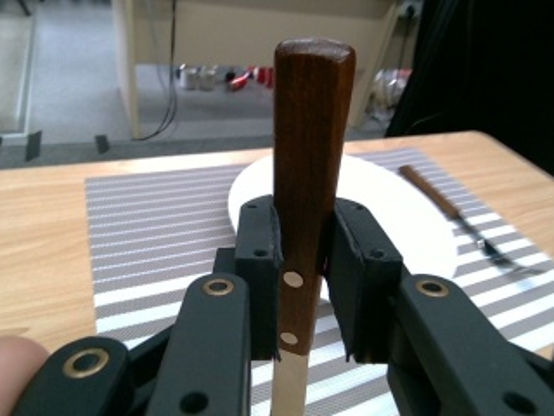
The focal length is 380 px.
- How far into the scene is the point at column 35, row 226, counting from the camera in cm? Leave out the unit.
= 32.0
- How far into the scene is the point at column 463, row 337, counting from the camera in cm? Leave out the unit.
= 5.9
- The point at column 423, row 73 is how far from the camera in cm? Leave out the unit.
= 147.4
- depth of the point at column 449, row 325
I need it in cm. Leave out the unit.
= 6.2
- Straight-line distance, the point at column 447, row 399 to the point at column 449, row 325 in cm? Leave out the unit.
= 1.2
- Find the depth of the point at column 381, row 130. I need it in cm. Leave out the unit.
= 212.0
